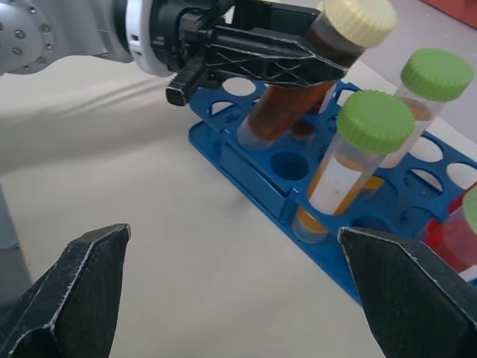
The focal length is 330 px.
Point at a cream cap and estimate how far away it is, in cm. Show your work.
Pixel: (364, 21)
Edge pixels: (331, 24), (396, 24)
Apparent span = 396 − 331 = 65 px
Physical span ≈ 3.0 cm
Distance = focal length × physical span / apparent span = 330 × 3.0 / 65 = 15.2 cm
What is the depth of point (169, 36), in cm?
18.9
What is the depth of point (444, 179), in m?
0.23
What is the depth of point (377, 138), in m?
0.15
